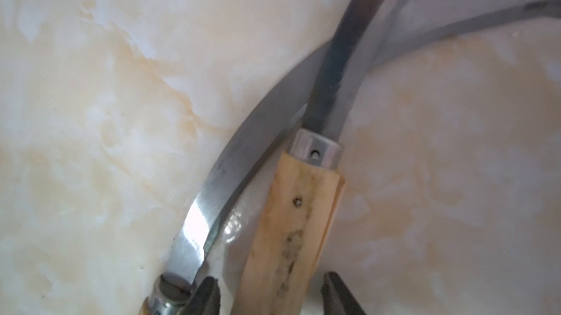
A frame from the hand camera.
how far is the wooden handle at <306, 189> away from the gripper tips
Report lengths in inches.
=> 1.8 inches
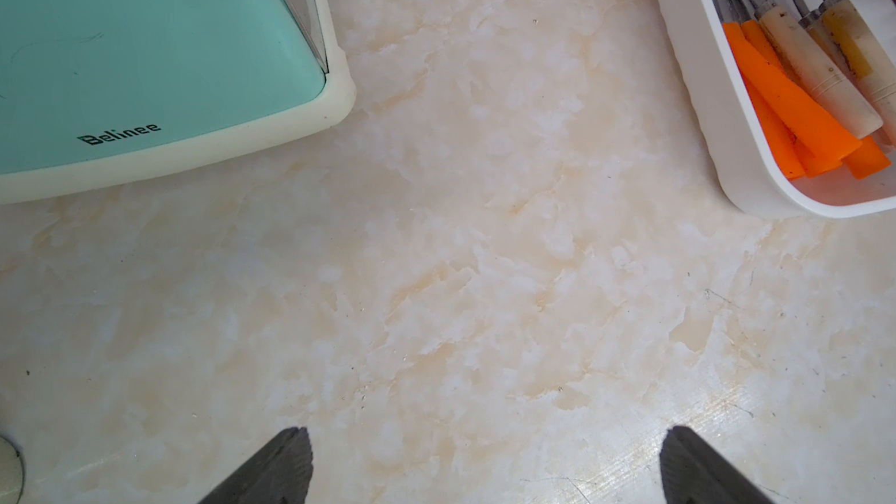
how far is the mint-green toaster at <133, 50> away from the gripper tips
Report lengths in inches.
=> 9.5 inches
